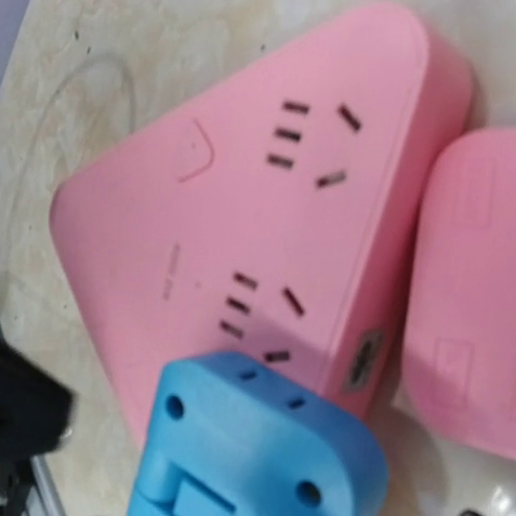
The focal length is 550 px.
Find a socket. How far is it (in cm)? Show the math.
Position in the image: (246, 226)
Endpoints: (215, 86), (374, 386)
Size in the image = √((374 − 215)² + (386 − 86)²) = 340 px
Real size ≈ 8.4 cm
Depth = focal length × real size ÷ size in the image = 550 × 8.4 ÷ 340 = 13.6 cm
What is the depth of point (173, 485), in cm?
12.1
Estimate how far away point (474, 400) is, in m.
0.10
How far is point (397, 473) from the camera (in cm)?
13.3
